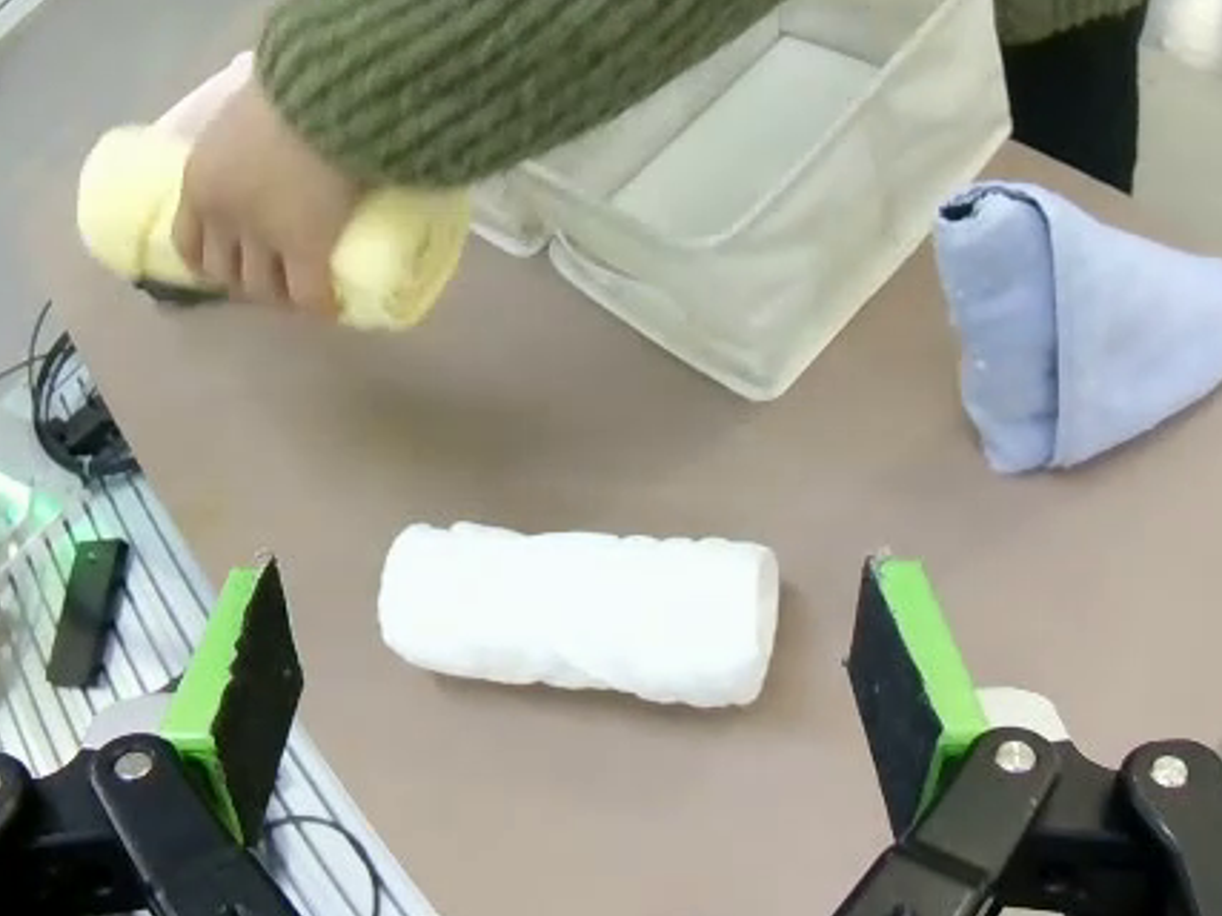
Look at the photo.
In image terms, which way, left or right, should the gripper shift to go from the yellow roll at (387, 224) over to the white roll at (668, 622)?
Right.

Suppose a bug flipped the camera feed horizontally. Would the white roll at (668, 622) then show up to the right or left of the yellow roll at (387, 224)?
Left.

